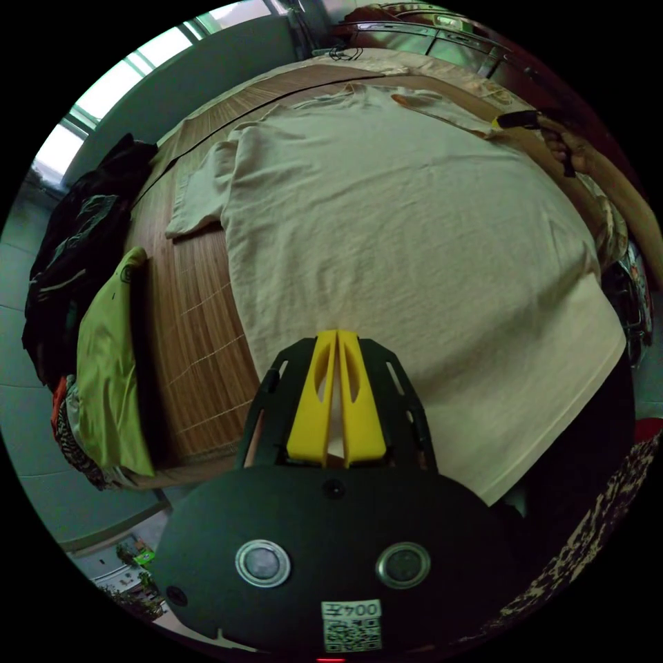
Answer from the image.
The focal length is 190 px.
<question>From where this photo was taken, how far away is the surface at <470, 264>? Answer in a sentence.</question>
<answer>Its depth is about 11.5 inches.</answer>
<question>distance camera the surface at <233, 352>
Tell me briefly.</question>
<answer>14.5 inches or so.</answer>
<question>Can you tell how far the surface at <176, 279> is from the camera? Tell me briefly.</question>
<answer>16.6 inches or so.</answer>
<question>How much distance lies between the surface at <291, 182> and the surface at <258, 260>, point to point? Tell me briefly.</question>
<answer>About 9.1 inches apart.</answer>
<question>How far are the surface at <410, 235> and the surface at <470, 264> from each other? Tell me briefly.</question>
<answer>About 5.0 inches.</answer>
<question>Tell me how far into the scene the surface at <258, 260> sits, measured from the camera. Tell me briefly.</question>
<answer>About 14.6 inches.</answer>
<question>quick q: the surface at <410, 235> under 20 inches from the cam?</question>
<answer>yes</answer>
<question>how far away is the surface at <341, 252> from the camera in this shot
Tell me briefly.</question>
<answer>Somewhere near 13.5 inches.</answer>
